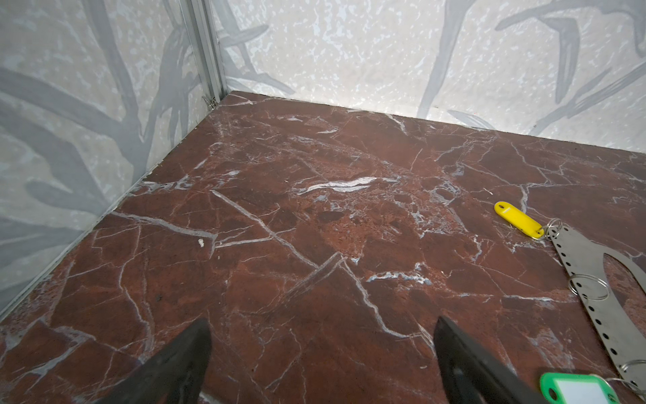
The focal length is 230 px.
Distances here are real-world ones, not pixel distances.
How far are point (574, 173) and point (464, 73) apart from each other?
0.684 ft

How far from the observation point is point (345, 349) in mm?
157

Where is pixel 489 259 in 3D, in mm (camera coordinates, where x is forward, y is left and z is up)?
(214, -159, -51)

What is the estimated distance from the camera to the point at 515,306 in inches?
7.35

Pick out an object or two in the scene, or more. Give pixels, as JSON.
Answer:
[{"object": "bare ring", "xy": [587, 287]}]

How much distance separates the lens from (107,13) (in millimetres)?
247

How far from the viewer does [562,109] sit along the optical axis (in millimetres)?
387

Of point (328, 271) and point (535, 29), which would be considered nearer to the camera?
point (328, 271)

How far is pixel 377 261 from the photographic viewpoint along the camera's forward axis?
0.204m

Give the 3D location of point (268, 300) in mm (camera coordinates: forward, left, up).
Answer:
(175, 41, -71)

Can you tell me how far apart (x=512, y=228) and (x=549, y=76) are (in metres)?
0.290

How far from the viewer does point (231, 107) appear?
0.367m

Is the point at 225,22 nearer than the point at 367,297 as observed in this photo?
No

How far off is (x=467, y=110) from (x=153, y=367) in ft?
1.658

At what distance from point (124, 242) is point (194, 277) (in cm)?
7.5

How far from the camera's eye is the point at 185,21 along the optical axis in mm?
350

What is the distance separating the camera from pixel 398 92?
40.7cm

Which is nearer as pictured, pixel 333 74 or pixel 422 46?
pixel 422 46
